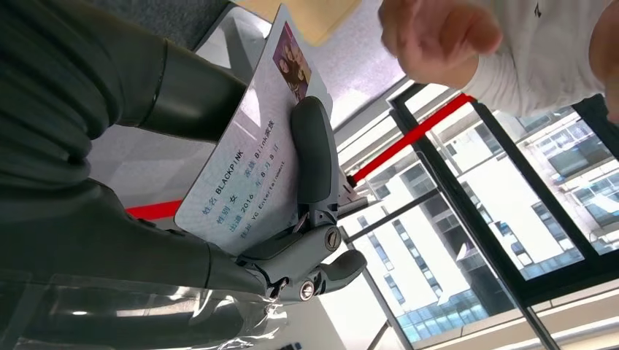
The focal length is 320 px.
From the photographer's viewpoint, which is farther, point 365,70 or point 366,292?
point 366,292

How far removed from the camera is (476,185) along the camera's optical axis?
3.241 m

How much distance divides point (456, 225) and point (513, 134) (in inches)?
42.71

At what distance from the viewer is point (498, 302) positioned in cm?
320.3

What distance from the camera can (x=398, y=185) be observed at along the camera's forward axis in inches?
146.10

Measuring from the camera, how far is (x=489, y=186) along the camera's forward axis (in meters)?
3.172

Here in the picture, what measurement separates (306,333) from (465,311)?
1.739 m

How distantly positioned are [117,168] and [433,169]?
2887 millimetres

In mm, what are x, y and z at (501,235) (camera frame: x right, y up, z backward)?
(1903, -552, -3071)

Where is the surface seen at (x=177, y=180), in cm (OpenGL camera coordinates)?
(-109.6, -1.1, -261.3)

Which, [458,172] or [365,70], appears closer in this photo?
[365,70]

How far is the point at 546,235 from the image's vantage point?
286.0 centimetres

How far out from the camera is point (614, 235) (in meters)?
2.646

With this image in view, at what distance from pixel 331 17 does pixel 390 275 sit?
143.56 inches

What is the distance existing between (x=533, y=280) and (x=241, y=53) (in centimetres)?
312.3

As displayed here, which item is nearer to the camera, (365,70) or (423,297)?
(365,70)

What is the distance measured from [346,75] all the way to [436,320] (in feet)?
9.412

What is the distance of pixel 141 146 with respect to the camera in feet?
6.383

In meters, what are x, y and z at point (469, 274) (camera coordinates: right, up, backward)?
(1.723, -1.021, -3.337)

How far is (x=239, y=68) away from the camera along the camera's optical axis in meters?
1.350

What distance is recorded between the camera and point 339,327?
3.045 m
